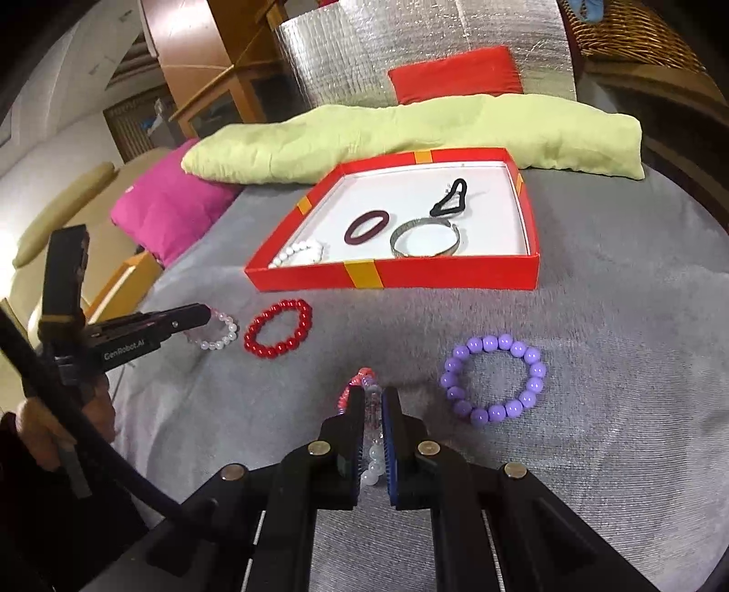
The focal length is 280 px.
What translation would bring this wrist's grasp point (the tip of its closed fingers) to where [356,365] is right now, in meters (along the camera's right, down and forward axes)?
(-0.010, -0.008, 0.047)

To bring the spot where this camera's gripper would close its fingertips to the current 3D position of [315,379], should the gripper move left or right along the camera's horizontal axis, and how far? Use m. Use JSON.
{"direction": "left", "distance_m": 0.037}

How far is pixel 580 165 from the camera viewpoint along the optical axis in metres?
0.275

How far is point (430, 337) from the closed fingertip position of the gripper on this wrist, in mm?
64

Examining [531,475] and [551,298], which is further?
[551,298]

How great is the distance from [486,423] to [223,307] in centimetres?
27.9

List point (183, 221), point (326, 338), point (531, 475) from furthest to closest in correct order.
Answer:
point (183, 221), point (326, 338), point (531, 475)

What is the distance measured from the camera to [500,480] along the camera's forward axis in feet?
0.205

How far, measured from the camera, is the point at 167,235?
0.460 metres

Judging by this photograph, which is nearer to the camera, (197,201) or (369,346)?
(369,346)

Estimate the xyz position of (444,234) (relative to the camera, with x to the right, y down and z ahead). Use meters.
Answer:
(0.067, -0.077, 0.235)

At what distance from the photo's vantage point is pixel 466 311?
0.179 m

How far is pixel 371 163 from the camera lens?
0.387m

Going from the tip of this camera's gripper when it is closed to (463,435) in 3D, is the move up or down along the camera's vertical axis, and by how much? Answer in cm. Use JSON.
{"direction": "down", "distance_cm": 2.1}

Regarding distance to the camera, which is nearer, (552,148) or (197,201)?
(552,148)

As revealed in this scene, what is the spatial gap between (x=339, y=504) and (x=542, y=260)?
0.715 feet

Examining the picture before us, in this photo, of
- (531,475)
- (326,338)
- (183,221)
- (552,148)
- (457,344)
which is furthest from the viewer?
(183,221)

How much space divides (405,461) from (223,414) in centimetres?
16.2

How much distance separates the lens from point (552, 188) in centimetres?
26.8

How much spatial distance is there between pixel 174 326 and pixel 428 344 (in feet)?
0.644

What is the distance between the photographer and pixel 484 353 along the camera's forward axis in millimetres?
154

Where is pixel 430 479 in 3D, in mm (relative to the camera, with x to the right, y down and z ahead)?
(17, 45, 69)

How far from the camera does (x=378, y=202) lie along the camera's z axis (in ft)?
1.052

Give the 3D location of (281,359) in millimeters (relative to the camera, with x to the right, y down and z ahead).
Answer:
(-65, 29, 199)

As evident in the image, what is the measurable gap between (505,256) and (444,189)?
182 mm

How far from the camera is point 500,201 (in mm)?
254

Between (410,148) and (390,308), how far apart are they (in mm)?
303
